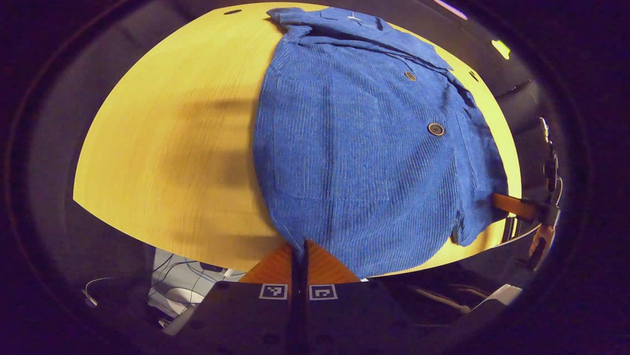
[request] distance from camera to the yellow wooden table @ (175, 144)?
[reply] 145 millimetres
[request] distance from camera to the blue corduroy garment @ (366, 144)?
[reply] 166 millimetres
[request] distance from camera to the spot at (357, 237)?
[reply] 142 millimetres
